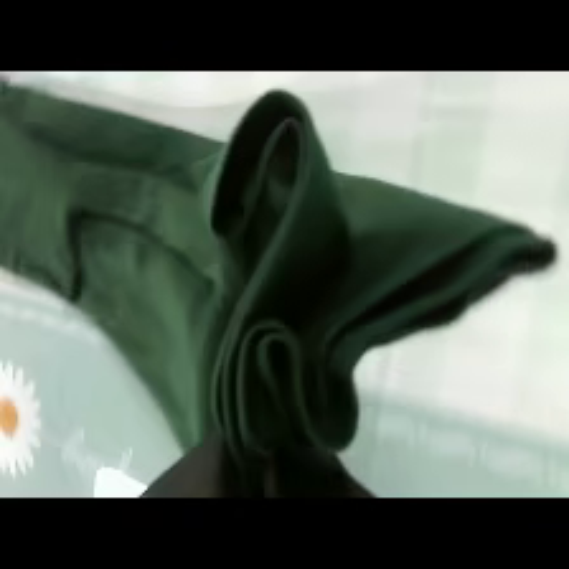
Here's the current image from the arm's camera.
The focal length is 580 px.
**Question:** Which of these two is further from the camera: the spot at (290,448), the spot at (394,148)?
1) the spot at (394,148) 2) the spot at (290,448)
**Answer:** 1

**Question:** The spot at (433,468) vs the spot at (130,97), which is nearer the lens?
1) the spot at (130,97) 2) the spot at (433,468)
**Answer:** 2

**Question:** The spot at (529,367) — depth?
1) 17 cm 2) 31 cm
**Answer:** 2

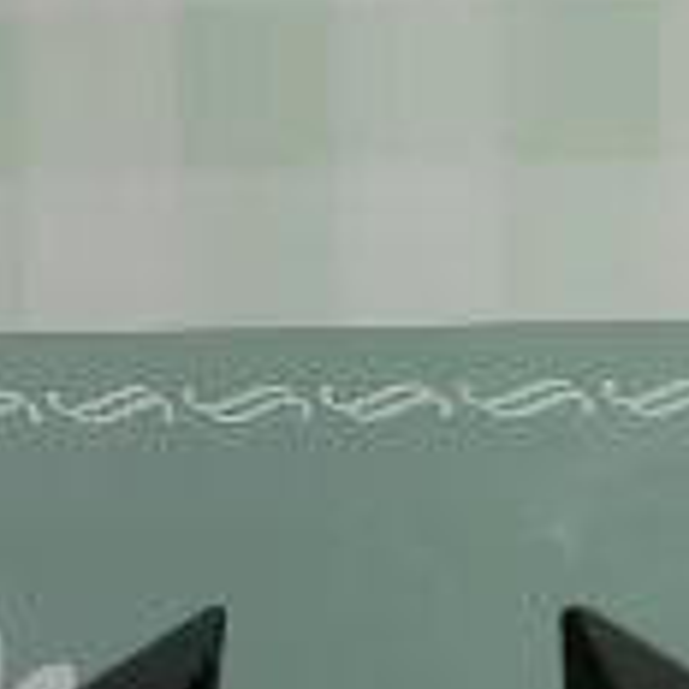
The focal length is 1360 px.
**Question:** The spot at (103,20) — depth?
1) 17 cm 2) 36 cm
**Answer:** 2

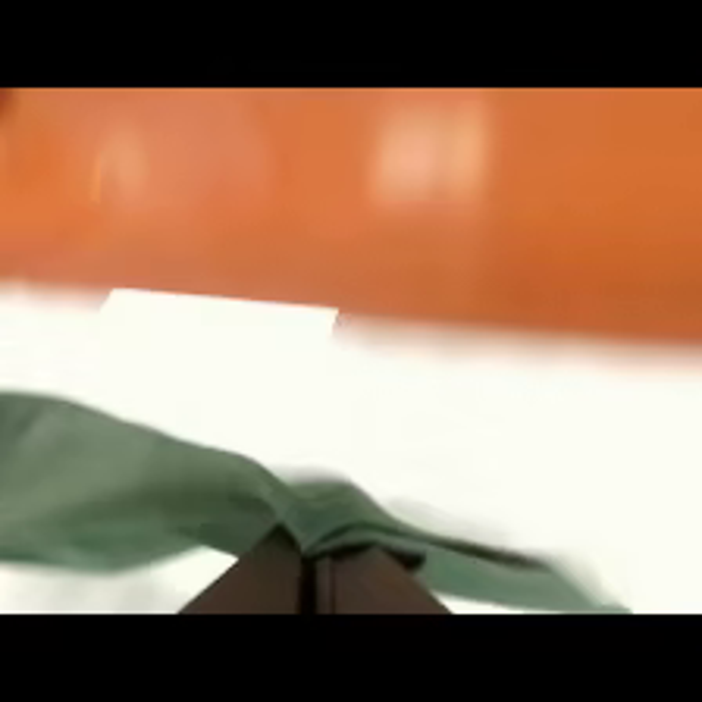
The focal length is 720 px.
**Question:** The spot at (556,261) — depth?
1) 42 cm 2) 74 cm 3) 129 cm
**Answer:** 2

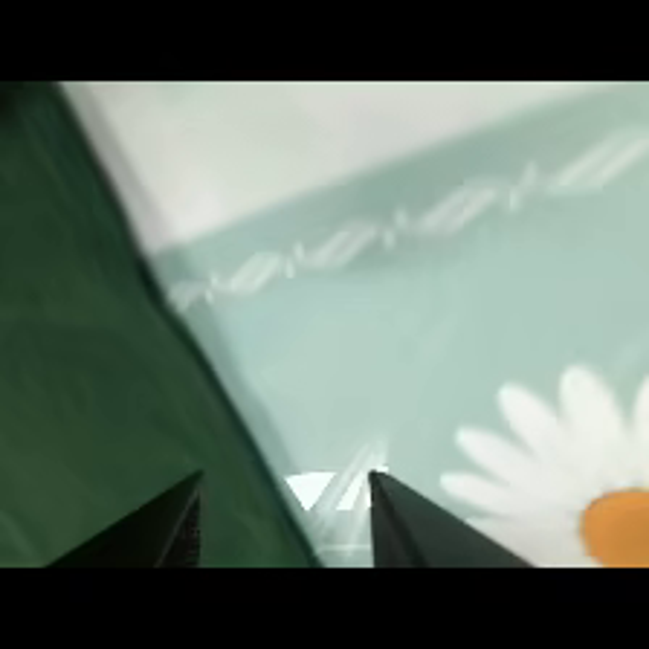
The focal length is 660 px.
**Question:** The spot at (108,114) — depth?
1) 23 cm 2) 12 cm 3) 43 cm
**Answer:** 1

